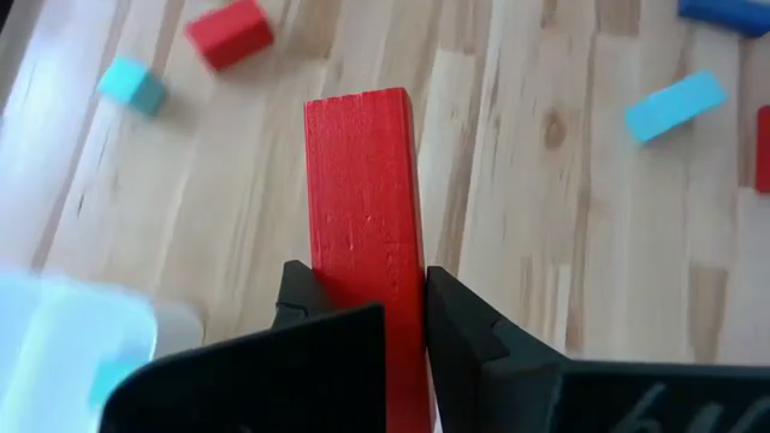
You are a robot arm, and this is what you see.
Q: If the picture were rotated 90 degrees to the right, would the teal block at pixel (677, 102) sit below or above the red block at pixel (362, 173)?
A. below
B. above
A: A
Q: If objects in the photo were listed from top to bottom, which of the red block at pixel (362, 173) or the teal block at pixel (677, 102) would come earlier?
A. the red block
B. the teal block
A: B
